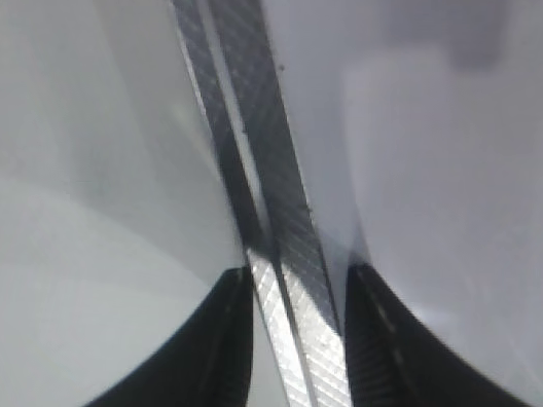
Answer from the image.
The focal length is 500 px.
How far is the point at (403, 319) located from the point at (366, 259)?
A. 1.8 inches B. 1.3 inches
Answer: A.
Please give distance of the point at (209, 317) from the point at (403, 379).
A. 1.4 inches B. 0.8 inches C. 4.5 inches D. 2.5 inches
Answer: A.
Would you say the point at (403, 379) or the point at (233, 317) is farther from the camera?
A. the point at (233, 317) B. the point at (403, 379)
Answer: A.
What's the camera's distance to the point at (427, 315)?
A. 21.1 inches B. 5.8 inches C. 11.1 inches D. 3.1 inches
Answer: B.
How much distance separates the camera from the point at (175, 320)?
A. 5.7 inches B. 3.4 inches
Answer: A.
Distance of the point at (233, 317) relative to the point at (175, 320)?
A. 1.4 inches B. 0.9 inches C. 2.2 inches
Answer: C.
From the camera, how far is the point at (403, 319)?
A. 2.1 inches B. 3.7 inches
Answer: B.
